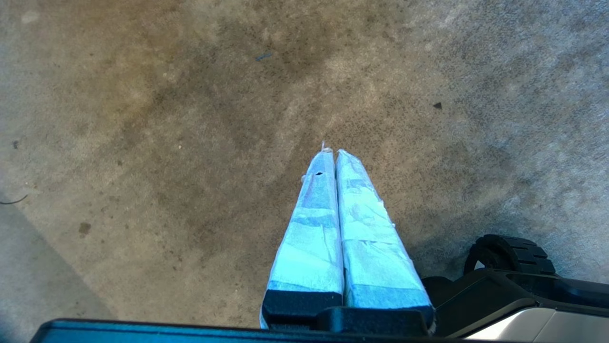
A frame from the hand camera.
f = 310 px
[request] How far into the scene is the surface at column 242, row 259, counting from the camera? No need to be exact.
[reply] Somewhere near 55 cm.
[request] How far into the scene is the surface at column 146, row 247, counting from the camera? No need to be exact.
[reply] Somewhere near 55 cm.
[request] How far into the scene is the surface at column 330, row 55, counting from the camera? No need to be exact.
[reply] Somewhere near 49 cm.
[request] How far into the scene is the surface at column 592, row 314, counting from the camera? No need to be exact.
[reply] Somewhere near 29 cm.
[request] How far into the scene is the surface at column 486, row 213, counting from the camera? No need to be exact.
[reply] Somewhere near 53 cm.
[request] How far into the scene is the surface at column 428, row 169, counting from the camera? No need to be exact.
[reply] Somewhere near 52 cm.
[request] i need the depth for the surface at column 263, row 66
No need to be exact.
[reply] About 49 cm.
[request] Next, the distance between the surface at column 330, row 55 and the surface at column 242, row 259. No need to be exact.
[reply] Estimated: 38 cm.
